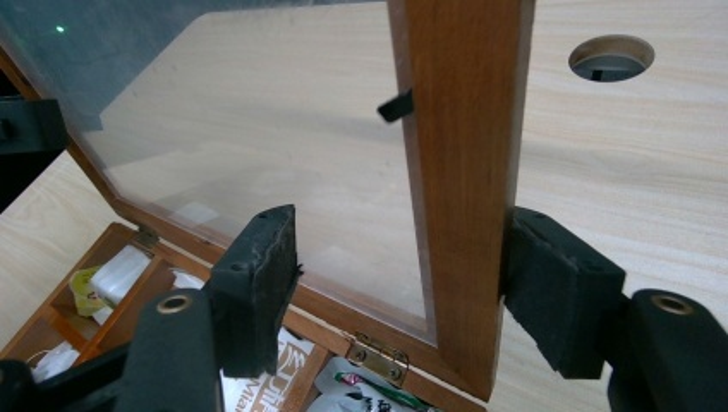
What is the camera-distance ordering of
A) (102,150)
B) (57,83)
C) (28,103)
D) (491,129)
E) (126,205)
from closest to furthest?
1. (491,129)
2. (28,103)
3. (57,83)
4. (102,150)
5. (126,205)

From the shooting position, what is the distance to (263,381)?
6.64 inches

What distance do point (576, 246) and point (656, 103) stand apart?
0.215 m

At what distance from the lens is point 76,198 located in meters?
0.388

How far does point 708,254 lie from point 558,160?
0.085 metres

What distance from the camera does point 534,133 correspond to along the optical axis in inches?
9.59

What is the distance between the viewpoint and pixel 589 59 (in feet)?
0.874

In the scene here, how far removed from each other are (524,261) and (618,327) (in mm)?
21

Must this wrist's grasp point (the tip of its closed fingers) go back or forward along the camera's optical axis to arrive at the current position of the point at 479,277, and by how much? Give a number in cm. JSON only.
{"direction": "back", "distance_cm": 3.4}

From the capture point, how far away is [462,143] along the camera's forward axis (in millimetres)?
61

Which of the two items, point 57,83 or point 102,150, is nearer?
point 57,83

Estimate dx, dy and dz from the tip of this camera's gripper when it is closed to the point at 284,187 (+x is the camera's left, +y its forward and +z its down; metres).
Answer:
(0.033, 0.002, -0.012)

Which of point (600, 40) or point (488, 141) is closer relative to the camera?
point (488, 141)

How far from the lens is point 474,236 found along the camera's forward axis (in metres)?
0.072

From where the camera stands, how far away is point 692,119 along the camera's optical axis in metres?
0.213

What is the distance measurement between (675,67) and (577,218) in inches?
5.07

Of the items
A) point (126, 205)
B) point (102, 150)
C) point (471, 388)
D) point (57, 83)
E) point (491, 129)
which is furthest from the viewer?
point (126, 205)

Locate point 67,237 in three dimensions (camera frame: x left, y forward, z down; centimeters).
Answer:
(28.4, 35.5, 3.1)

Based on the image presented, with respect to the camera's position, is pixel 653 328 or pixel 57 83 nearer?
pixel 653 328

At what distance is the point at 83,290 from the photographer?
24.1 centimetres

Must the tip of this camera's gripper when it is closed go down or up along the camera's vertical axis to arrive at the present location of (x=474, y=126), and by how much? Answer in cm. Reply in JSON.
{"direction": "up", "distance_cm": 1.9}

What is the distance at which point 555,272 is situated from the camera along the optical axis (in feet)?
0.241

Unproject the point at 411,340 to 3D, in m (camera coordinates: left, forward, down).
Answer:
(-0.018, 0.144, 0.052)

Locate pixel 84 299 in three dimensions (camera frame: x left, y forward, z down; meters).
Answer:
(0.182, 0.241, 0.061)

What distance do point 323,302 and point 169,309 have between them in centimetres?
11.1

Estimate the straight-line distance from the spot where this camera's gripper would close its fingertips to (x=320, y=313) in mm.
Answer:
75

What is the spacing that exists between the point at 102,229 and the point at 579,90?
0.411 metres
